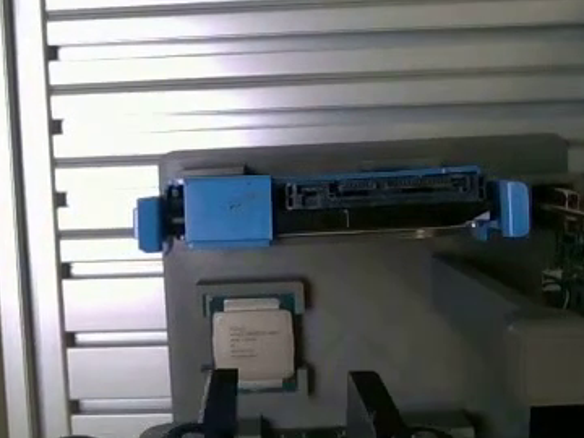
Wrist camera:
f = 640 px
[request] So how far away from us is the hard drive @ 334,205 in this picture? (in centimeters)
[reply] Somewhere near 19.1 centimeters.
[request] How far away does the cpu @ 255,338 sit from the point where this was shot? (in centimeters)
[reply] It's about 32.7 centimeters away.
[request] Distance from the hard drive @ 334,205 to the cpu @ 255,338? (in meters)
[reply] 0.154 meters
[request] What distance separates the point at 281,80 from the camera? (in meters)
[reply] Maybe 0.336 meters.
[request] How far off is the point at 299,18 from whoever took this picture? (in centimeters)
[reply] I'd say 33.1 centimeters.
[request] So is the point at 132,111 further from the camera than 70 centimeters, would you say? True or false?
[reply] False.
